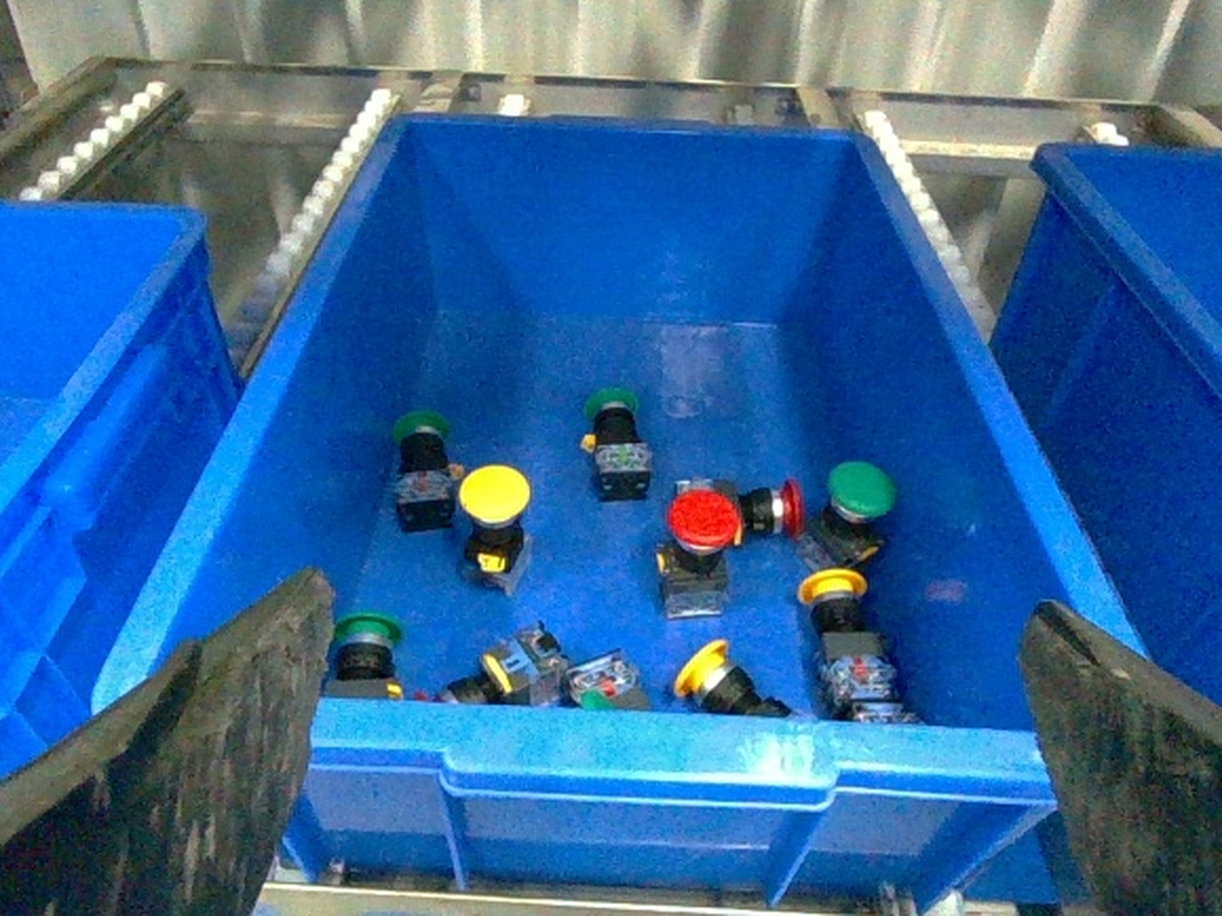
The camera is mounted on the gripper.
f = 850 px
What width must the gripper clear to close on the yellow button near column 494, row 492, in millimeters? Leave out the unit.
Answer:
38
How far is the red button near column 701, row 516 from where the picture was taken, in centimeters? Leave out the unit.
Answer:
46.7
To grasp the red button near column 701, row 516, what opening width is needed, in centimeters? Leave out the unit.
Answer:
4.0
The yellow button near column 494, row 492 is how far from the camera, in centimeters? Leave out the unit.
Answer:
47.5
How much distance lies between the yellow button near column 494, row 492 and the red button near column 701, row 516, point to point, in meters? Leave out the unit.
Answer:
0.116
